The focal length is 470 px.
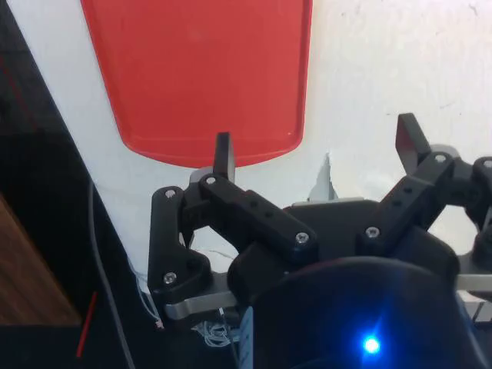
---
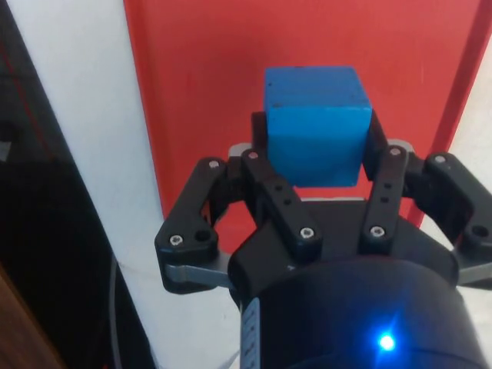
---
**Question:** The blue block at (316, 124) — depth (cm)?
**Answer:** 19.4

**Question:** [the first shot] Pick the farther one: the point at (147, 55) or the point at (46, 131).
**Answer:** point at (46, 131)

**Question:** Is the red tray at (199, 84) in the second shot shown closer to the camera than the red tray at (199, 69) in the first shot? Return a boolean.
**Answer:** True

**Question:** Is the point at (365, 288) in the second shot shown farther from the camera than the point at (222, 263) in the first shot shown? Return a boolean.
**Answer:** False

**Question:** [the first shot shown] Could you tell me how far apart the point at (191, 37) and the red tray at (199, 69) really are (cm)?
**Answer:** 4.5

